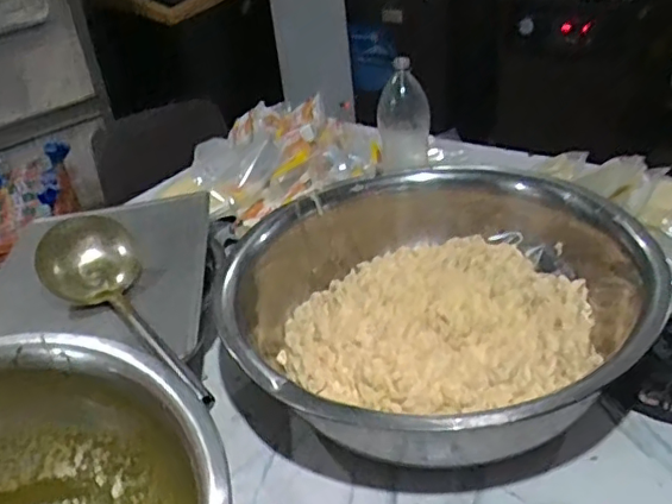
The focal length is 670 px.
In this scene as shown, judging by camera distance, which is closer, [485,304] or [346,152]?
[485,304]

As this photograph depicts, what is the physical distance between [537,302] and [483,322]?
3.47 inches

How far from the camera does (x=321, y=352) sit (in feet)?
2.882

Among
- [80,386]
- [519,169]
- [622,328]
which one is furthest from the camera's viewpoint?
[519,169]

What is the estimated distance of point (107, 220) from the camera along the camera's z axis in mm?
978

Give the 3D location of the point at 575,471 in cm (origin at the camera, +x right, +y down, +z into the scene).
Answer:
(27.3, 25.1, 76.9)

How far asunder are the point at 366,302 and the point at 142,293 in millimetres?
331

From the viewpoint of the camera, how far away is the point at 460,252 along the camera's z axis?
998 millimetres

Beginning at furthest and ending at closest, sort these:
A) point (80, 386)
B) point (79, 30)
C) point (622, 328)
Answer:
1. point (79, 30)
2. point (622, 328)
3. point (80, 386)

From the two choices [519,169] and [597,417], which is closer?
[597,417]

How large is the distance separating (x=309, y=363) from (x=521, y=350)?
0.882 feet

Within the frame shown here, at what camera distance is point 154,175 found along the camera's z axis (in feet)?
5.409

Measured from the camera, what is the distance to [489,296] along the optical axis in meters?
0.876

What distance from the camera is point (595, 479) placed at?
2.506 ft

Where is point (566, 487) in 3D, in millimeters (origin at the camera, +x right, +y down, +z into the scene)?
(259, 265, 756)

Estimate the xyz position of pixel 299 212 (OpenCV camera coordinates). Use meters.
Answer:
(-0.055, -0.060, 0.997)

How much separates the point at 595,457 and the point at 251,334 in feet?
1.411

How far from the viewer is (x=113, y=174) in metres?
1.656

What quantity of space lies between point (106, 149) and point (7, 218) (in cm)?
66.7

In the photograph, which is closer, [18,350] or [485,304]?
[18,350]

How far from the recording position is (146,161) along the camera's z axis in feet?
5.383

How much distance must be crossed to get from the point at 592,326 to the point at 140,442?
597 millimetres

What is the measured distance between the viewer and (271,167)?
1396mm
